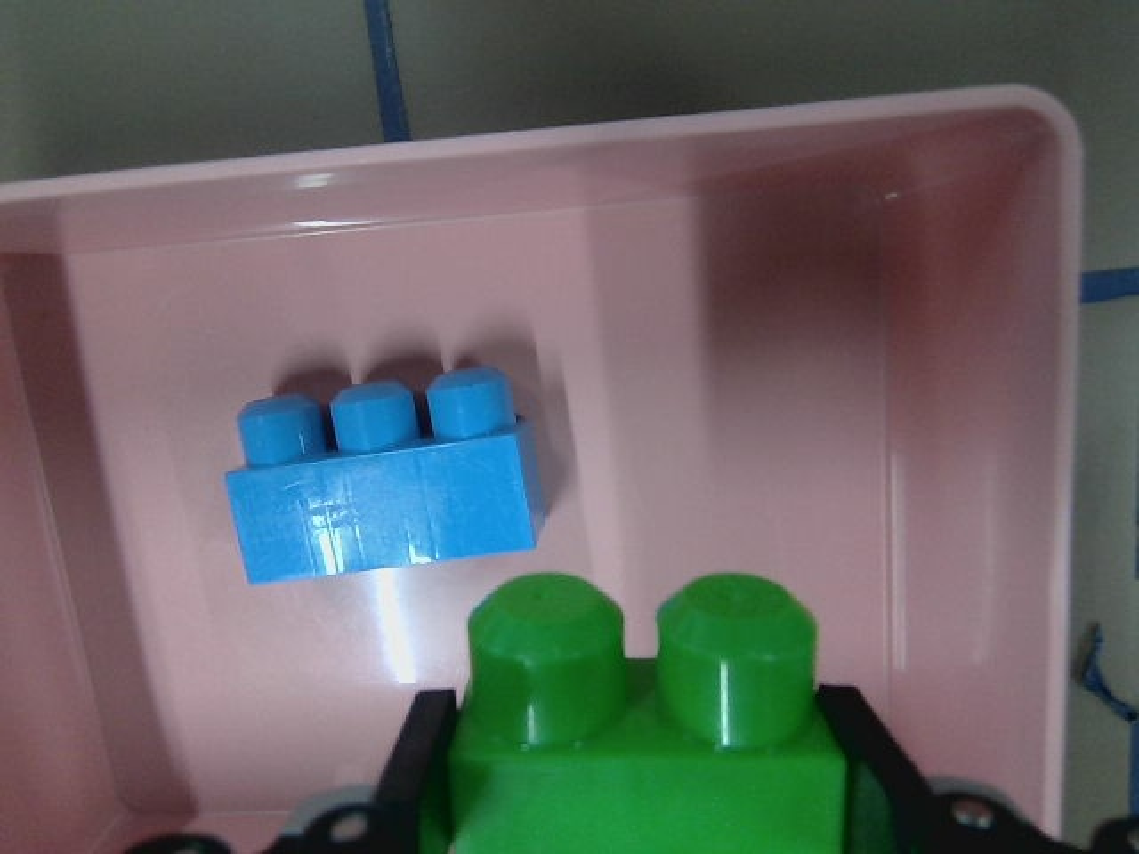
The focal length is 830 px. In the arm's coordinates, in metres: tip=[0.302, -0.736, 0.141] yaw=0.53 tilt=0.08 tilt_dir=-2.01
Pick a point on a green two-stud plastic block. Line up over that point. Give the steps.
Green two-stud plastic block: at (694, 751)
Where the gripper would land: (634, 726)
Gap right in the image ≈ 0.010 m
Gap up in the image ≈ 0.013 m (measured in the arm's xy plane; from this camera angle, the point appears below the landing spot)
Image right, in the arm's axes = (cos(yaw), sin(yaw)) = (cos(0.53), sin(0.53)) = (0.863, 0.506)
Image up, in the arm's axes = (-sin(yaw), cos(yaw)) = (-0.506, 0.863)
Move = gap right × image right + gap up × image up = 0.010 × (0.863, 0.506) + 0.013 × (-0.506, 0.863) = (0.002, 0.016) m
Target = tip + move = (0.302, -0.736) + (0.002, 0.016) = (0.304, -0.720) m
Distance to move = √(0.002² + 0.016²) = 0.016 m
Lined up already (within 0.02 m)? 0.016 < 0.02, so yes
